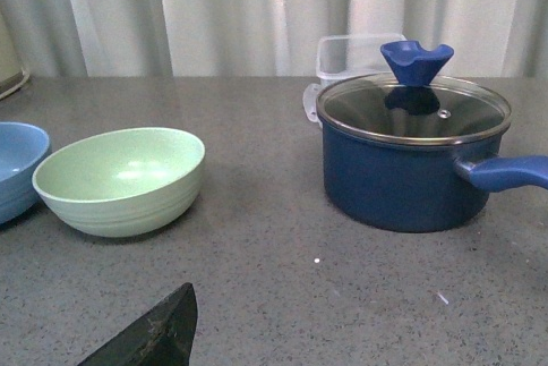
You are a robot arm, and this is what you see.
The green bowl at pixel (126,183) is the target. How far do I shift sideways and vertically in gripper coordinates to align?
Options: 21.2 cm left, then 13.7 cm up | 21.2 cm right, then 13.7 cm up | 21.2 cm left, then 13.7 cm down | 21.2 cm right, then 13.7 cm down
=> 21.2 cm left, then 13.7 cm down
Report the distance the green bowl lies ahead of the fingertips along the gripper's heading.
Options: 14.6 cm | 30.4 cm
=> 30.4 cm
